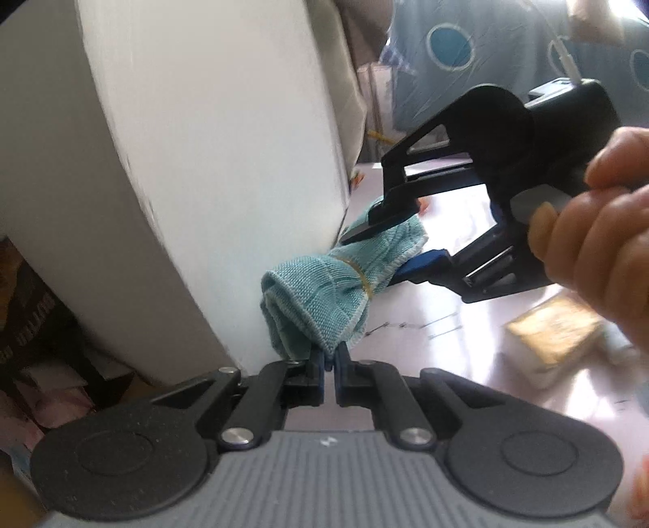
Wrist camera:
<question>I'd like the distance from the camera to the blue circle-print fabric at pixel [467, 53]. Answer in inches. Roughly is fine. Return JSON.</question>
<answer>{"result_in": 36}</answer>
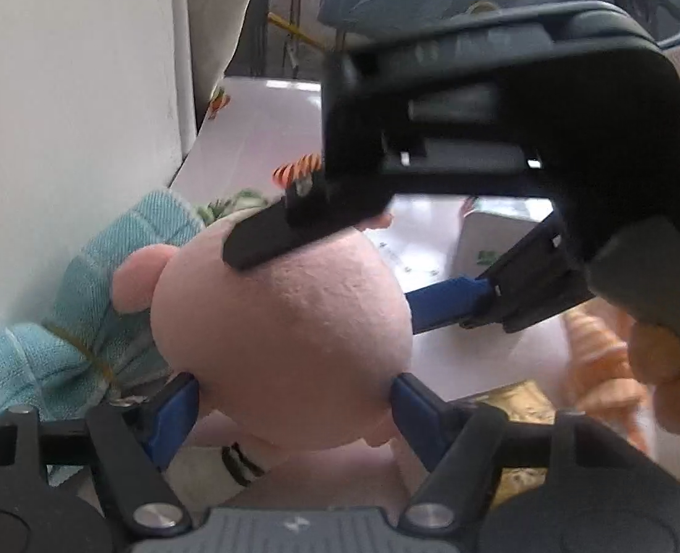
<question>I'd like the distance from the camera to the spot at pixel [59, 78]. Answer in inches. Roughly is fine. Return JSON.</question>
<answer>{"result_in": 7}</answer>
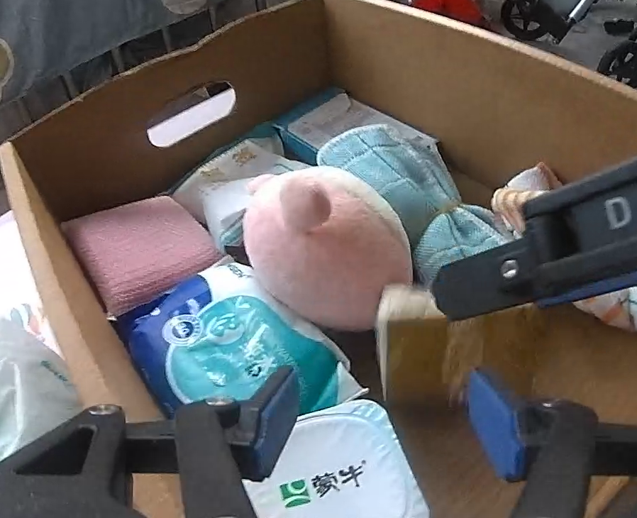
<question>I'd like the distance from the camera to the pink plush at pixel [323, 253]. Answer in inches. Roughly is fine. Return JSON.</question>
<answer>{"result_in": 9}</answer>
